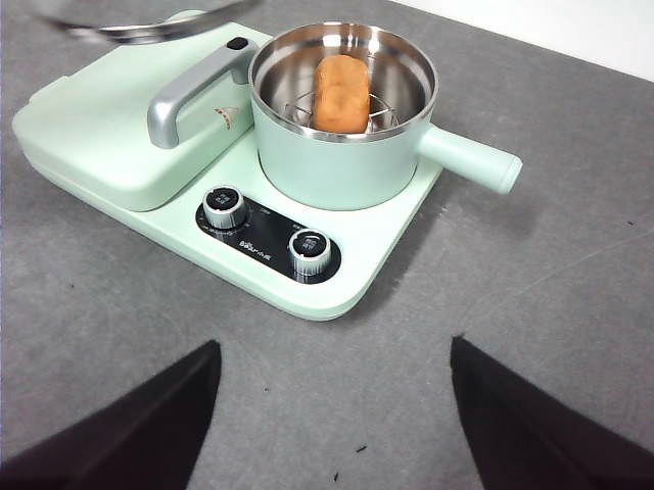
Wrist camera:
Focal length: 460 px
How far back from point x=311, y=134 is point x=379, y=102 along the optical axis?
~10.0 centimetres
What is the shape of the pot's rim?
Round
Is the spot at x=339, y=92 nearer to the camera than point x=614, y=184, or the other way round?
the spot at x=339, y=92
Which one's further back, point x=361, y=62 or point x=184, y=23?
point x=361, y=62
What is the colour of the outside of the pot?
The outside of the pot is pale mint green.
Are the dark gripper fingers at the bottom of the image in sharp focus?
No, the gripper fingers appear blurred.
